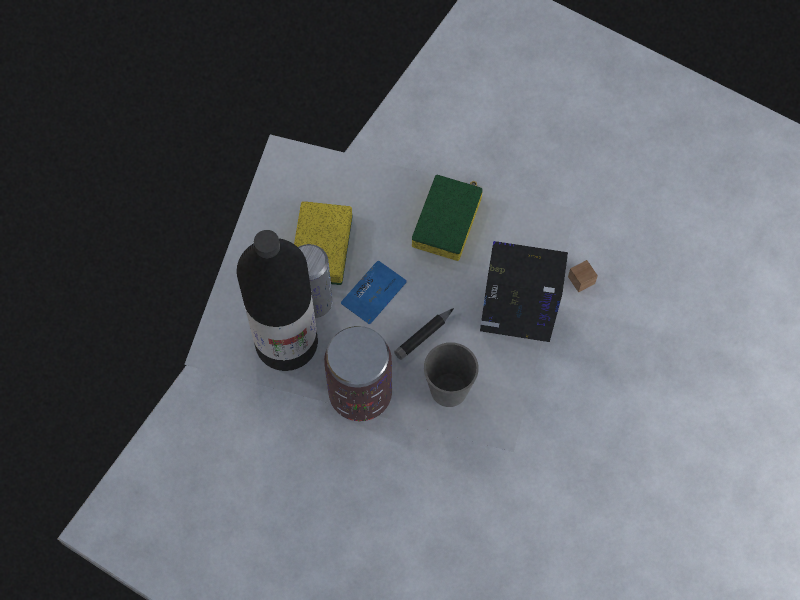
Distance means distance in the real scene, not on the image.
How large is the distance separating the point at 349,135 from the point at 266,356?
1027 millimetres

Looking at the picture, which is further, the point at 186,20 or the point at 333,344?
the point at 186,20

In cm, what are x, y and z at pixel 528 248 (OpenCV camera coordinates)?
(16.8, -6.7, 175.3)

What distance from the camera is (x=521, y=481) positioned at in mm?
1793

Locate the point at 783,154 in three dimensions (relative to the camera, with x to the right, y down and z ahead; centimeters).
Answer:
(57.0, -21.6, 199.9)

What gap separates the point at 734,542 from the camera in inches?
69.26

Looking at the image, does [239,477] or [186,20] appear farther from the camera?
[186,20]

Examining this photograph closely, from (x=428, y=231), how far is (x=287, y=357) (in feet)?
0.915

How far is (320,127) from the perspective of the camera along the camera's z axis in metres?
2.771

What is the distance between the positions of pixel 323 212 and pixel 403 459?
37.8cm

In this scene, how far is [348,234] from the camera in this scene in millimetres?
1922

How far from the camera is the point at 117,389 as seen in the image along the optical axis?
2.535 metres

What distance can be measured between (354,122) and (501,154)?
828 mm

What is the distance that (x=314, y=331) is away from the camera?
181.7 cm

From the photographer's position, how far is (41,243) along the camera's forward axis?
2.661 metres

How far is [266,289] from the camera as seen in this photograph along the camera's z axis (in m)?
1.634
